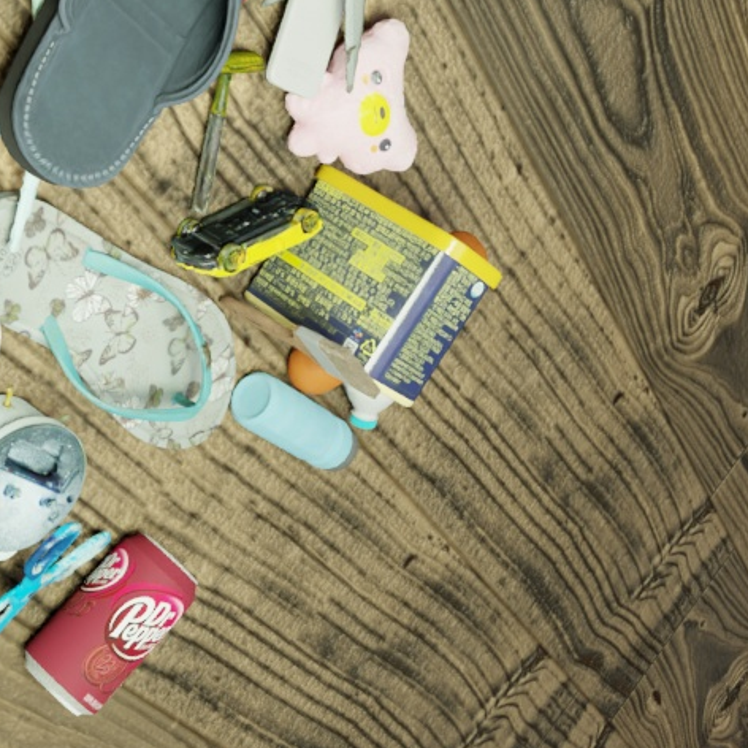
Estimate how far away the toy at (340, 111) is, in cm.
93.3
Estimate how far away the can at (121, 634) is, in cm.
96.0
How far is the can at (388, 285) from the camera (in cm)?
94.6
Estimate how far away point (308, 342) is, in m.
0.901
